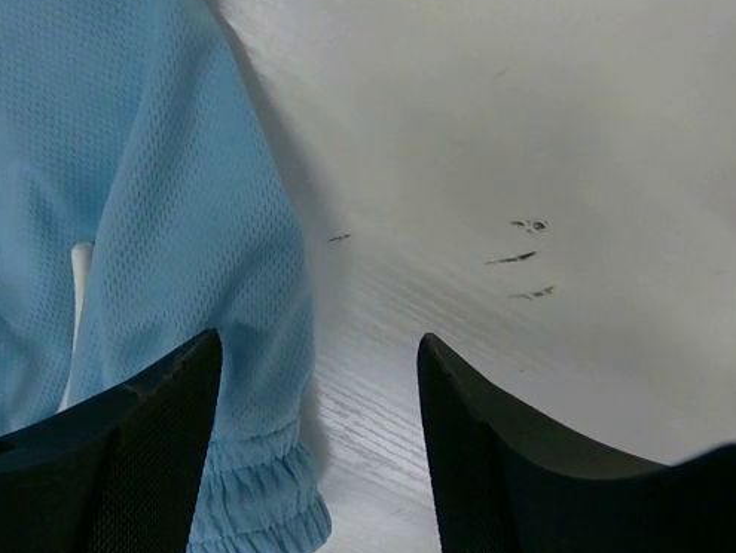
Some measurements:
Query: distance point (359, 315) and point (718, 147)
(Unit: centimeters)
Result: Somewhere around 12.1 cm.
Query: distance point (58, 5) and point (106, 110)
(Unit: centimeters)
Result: Somewhere around 3.0 cm.
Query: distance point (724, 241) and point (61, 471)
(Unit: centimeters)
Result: Somewhere around 19.6 cm.
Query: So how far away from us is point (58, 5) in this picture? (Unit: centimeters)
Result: The depth is 15.4 cm.
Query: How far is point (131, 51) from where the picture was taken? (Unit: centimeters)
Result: Maybe 16.0 cm.
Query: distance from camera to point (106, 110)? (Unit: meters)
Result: It's about 0.165 m away.
